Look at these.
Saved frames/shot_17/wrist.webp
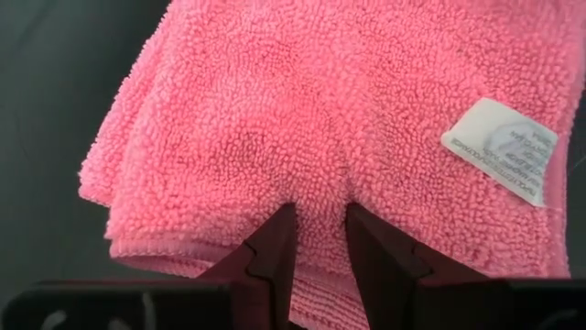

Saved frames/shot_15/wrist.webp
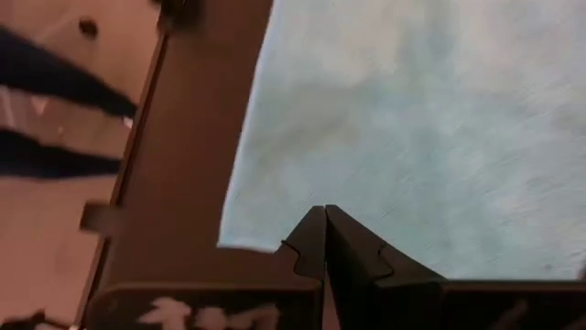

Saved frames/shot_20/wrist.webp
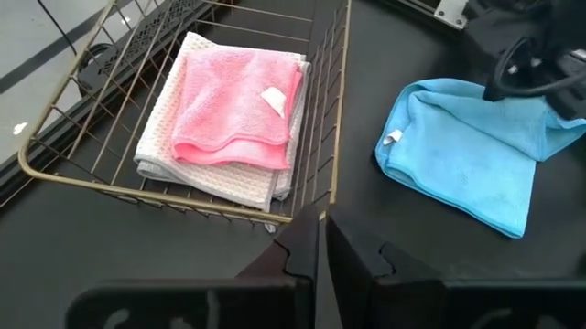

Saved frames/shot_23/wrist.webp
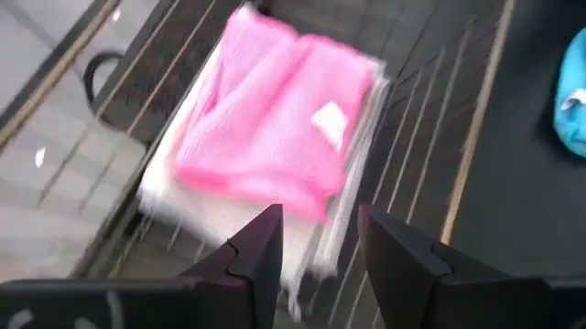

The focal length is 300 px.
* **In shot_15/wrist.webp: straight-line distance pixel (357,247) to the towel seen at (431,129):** 19 centimetres
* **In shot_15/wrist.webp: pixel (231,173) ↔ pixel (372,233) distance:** 18 centimetres
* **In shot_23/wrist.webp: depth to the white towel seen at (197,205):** 24 centimetres
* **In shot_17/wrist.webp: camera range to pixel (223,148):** 11 centimetres
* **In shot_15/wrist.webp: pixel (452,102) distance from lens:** 23 centimetres
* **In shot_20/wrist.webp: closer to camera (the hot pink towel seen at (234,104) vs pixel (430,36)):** The hot pink towel seen at (234,104)
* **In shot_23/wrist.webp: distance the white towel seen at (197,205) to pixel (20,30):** 167 centimetres
